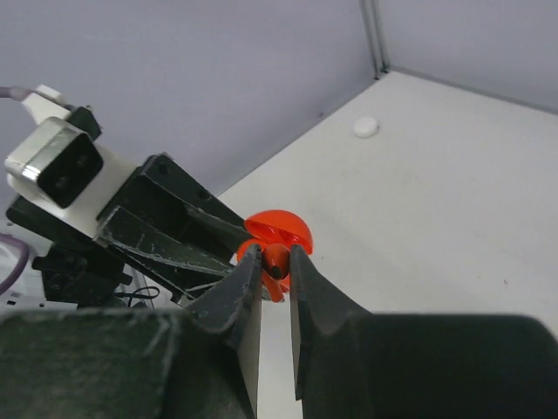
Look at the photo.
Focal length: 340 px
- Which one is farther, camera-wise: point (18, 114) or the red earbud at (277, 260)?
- point (18, 114)
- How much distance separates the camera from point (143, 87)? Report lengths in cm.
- roughly 62.0 cm
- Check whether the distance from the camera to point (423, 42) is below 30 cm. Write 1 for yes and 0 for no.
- 0
